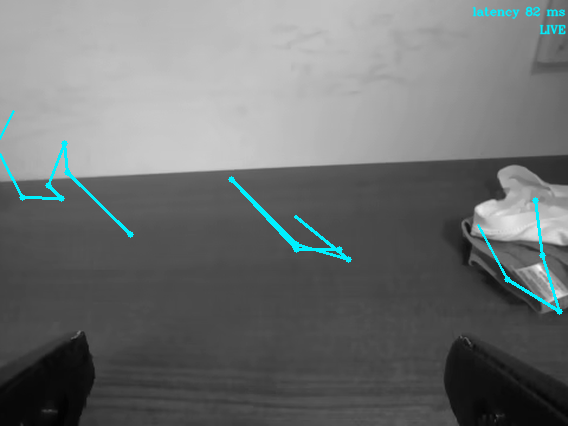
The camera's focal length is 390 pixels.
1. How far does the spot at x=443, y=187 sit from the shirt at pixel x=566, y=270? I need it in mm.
roughly 216 millimeters
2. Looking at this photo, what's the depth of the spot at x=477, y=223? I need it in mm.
roughly 405 millimeters
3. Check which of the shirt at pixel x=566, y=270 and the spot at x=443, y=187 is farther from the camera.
the spot at x=443, y=187
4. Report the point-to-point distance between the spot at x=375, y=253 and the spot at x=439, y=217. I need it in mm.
roughly 113 millimeters
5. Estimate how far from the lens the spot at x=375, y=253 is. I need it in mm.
roughly 416 millimeters
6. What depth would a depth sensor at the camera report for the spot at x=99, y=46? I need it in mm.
roughly 536 millimeters
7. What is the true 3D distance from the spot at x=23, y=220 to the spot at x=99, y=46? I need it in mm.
roughly 271 millimeters
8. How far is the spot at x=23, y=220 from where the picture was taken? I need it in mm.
roughly 523 millimeters
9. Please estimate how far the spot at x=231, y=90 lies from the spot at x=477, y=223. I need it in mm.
roughly 376 millimeters
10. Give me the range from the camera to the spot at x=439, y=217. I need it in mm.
roughly 472 millimeters
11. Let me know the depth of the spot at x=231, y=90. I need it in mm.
roughly 567 millimeters
